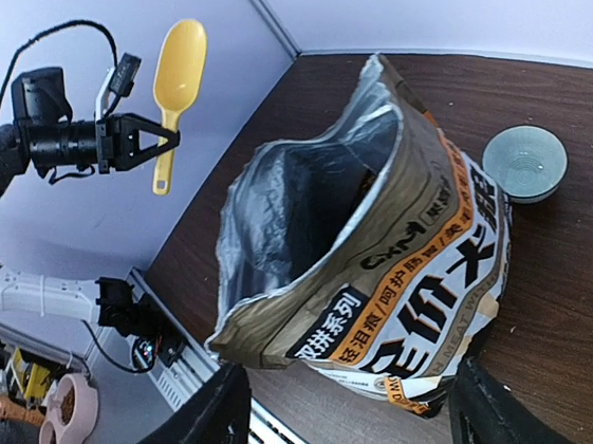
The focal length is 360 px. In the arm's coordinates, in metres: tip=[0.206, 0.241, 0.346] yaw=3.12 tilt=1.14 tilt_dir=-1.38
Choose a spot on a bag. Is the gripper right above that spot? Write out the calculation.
Bag: at (363, 250)
Where the gripper would land: (477, 408)
Offset right in the image: about -0.015 m
Offset up in the image: about 0.072 m
Image right, in the arm's axes = (cos(yaw), sin(yaw)) = (cos(3.12), sin(3.12)) = (-1.000, 0.022)
Image up, in the arm's axes = (-sin(yaw), cos(yaw)) = (-0.022, -1.000)
Move = offset right * image right + offset up * image up = -0.015 * (-1.000, 0.022) + 0.072 * (-0.022, -1.000) = (0.013, -0.072) m
Target = tip + move = (0.206, 0.241) + (0.013, -0.072) = (0.219, 0.169) m
Length of the move = sqrt(0.013^2 + (-0.072)^2) = 0.073 m
Lined up (within 0.02 m)? 0.073 >= 0.02, so no
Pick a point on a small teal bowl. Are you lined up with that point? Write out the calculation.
Small teal bowl: at (524, 159)
Where the gripper would land: (477, 408)
Offset right in the image: about 0.126 m
Offset up in the image: about 0.288 m
Image right, in the arm's axes = (cos(yaw), sin(yaw)) = (cos(3.12), sin(3.12)) = (-1.000, 0.022)
Image up, in the arm's axes = (-sin(yaw), cos(yaw)) = (-0.022, -1.000)
Move = offset right * image right + offset up * image up = 0.126 * (-1.000, 0.022) + 0.288 * (-0.022, -1.000) = (-0.132, -0.285) m
Target = tip + move = (0.206, 0.241) + (-0.132, -0.285) = (0.074, -0.044) m
Length of the move = sqrt((-0.132)^2 + (-0.285)^2) = 0.314 m
Lined up (within 0.02 m)? 0.314 >= 0.02, so no
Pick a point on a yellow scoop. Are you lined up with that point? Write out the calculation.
Yellow scoop: at (184, 48)
Where the gripper would land: (477, 408)
Offset right in the image: about -0.220 m
Offset up in the image: about 0.373 m
Image right, in the arm's axes = (cos(yaw), sin(yaw)) = (cos(3.12), sin(3.12)) = (-1.000, 0.022)
Image up, in the arm's axes = (-sin(yaw), cos(yaw)) = (-0.022, -1.000)
Move = offset right * image right + offset up * image up = -0.220 * (-1.000, 0.022) + 0.373 * (-0.022, -1.000) = (0.212, -0.378) m
Target = tip + move = (0.206, 0.241) + (0.212, -0.378) = (0.418, -0.137) m
Length of the move = sqrt(0.212^2 + (-0.378)^2) = 0.433 m
Lined up (within 0.02 m)? 0.433 >= 0.02, so no
